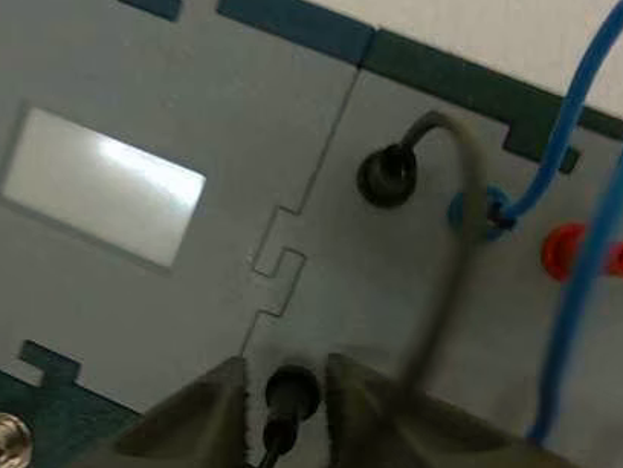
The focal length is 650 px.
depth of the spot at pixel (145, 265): 159 mm
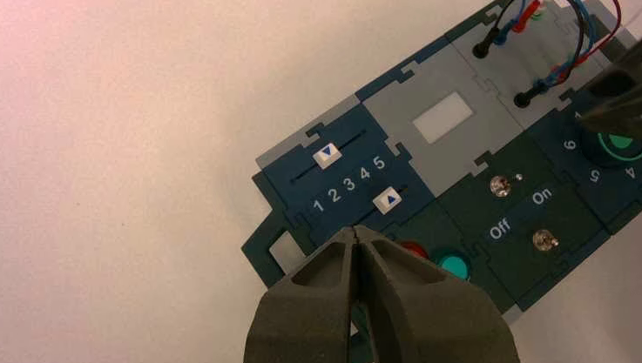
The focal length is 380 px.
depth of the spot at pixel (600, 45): 313 mm
